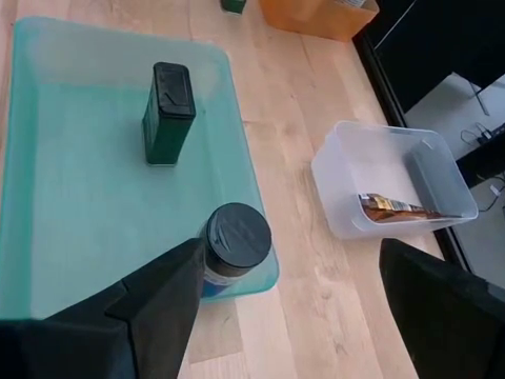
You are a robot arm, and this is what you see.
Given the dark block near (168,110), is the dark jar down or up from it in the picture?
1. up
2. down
2
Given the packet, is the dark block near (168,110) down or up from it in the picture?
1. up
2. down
1
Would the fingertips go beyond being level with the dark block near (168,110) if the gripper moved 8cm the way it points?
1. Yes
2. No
2
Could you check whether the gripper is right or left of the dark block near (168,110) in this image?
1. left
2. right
2
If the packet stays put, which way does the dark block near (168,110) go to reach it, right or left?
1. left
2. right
2
